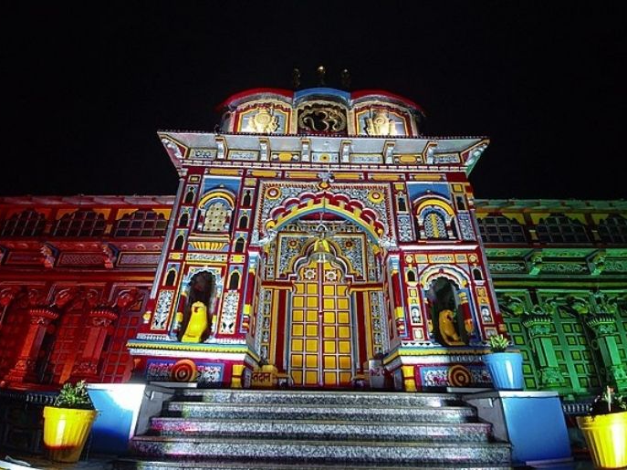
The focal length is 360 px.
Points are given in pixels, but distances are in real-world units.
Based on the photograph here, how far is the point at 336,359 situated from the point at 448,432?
208 inches

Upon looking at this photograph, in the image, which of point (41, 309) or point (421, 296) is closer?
point (421, 296)

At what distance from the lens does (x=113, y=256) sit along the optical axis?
38.1 feet

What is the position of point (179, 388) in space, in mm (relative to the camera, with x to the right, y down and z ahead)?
(-2270, 2591, 6106)

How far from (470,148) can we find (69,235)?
12.8 m

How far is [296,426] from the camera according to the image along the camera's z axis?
4.81 metres

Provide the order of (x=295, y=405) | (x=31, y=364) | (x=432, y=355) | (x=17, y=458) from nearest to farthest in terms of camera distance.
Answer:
(x=17, y=458), (x=295, y=405), (x=432, y=355), (x=31, y=364)

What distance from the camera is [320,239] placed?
1123 cm

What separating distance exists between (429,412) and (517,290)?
7963 mm

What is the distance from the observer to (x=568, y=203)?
40.4 feet

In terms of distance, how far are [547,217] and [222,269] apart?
10893 millimetres

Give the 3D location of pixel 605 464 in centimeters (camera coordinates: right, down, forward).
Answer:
(290, 228, 364)

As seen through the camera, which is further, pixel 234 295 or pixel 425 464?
pixel 234 295

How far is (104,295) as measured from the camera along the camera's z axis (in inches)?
445

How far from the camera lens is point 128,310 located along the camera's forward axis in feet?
37.4

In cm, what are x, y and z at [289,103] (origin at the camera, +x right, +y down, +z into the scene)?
(-75, -413, 1139)

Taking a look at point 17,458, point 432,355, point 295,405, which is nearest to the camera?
point 17,458

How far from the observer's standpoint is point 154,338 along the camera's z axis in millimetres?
7463

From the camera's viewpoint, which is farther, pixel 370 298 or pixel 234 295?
pixel 370 298

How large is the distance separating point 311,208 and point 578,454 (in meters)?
7.28

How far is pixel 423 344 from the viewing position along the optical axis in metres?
7.66

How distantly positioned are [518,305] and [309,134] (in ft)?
27.1

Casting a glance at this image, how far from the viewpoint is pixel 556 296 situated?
11.5 m
